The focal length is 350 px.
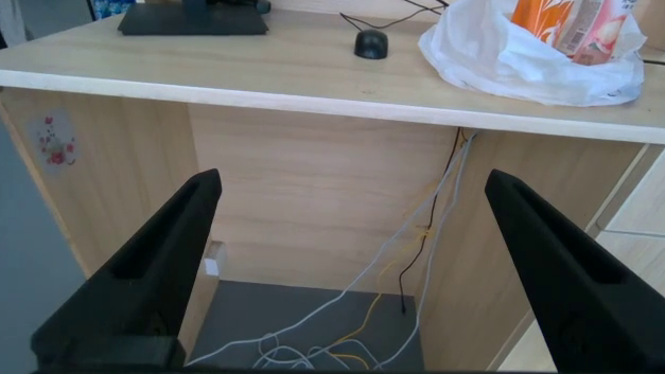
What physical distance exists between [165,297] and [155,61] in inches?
16.60

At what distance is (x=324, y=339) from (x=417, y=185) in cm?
57.3

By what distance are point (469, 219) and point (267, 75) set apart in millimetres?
615

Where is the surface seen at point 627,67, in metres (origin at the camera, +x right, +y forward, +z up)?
(0.316, 0.377, 0.129)

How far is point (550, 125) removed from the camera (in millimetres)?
376

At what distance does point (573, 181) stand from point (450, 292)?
1.648 feet

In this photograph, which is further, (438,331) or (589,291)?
(438,331)

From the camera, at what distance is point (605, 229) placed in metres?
0.466

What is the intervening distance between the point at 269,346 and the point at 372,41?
94.9 cm

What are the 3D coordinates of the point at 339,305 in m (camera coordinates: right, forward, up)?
(0.025, 1.183, -0.407)

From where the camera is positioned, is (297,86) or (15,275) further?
(15,275)

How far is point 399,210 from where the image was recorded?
40.21 inches

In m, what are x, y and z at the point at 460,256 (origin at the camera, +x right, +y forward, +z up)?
(0.317, 0.862, -0.174)

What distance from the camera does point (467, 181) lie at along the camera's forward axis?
33.75 inches

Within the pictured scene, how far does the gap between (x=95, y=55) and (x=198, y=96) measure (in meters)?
0.174

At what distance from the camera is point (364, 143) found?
0.901 metres

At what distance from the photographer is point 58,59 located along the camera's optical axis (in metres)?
0.407

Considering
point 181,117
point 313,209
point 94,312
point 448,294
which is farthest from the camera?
point 313,209

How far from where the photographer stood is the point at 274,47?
0.512 metres

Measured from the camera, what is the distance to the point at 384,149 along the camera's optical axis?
90.7 centimetres

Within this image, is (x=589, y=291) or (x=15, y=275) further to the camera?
(x=15, y=275)

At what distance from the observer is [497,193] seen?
12.7cm

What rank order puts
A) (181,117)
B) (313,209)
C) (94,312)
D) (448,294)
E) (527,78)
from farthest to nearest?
(313,209) > (448,294) > (181,117) > (527,78) > (94,312)
